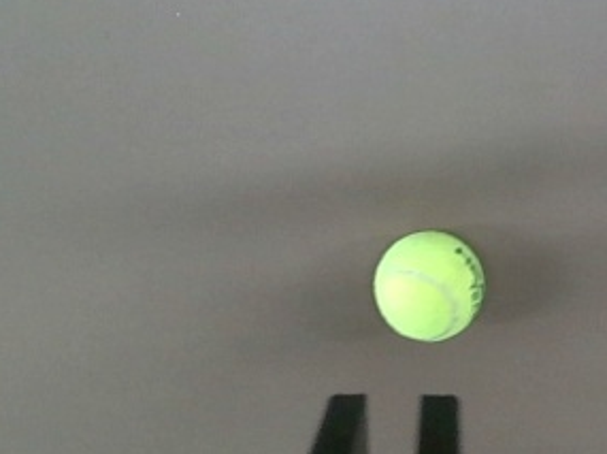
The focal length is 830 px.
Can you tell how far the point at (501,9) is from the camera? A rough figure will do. around 48 cm
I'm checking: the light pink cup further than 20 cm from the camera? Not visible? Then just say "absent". absent
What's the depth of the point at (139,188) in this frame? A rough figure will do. around 56 cm
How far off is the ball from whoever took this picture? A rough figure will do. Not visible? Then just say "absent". around 49 cm
